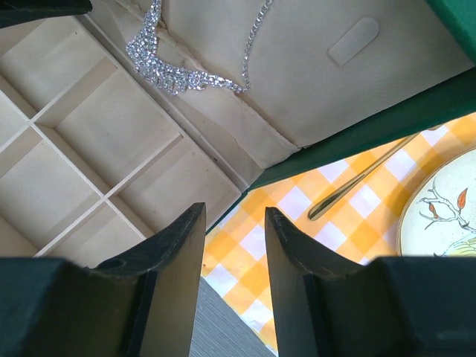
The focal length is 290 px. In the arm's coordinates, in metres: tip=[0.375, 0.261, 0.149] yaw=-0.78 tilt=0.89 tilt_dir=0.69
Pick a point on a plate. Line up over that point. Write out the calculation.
Plate: pixel (436, 227)
Where the gripper would land: (219, 198)
Gap right in the picture ≈ 0.220 m
Gap up in the picture ≈ -0.028 m
Picture right, in the arm's axes = (cos(yaw), sin(yaw)) = (cos(-0.78), sin(-0.78)) = (0.711, -0.703)
Picture up, in the arm's axes = (-sin(yaw), cos(yaw)) = (0.703, 0.711)
Move = gap right × picture right + gap up × picture up = 0.220 × (0.711, -0.703) + (-0.028) × (0.703, 0.711) = (0.137, -0.175) m
New position = tip + move = (0.375, 0.261) + (0.137, -0.175) = (0.512, 0.086) m
Distance to move = √(0.137² + (-0.175)²) = 0.222 m
Lined up to begin with (within 0.02 m)? 0.222 ≥ 0.02, so no
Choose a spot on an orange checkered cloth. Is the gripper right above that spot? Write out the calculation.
Orange checkered cloth: pixel (358, 228)
Where the gripper would land: (219, 198)
Gap right in the picture ≈ 0.138 m
Gap up in the picture ≈ -0.030 m
Picture right, in the arm's axes = (cos(yaw), sin(yaw)) = (cos(-0.78), sin(-0.78)) = (0.711, -0.703)
Picture up, in the arm's axes = (-sin(yaw), cos(yaw)) = (0.703, 0.711)
Move = gap right × picture right + gap up × picture up = 0.138 × (0.711, -0.703) + (-0.030) × (0.703, 0.711) = (0.077, -0.118) m
New position = tip + move = (0.375, 0.261) + (0.077, -0.118) = (0.452, 0.143) m
Distance to move = √(0.077² + (-0.118)²) = 0.141 m
Lined up (within 0.02 m)? 0.141 ≥ 0.02, so no
